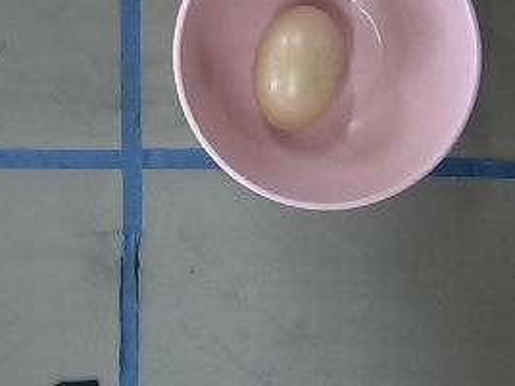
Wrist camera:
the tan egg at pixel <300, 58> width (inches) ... 1.6
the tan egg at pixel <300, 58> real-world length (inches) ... 2.3
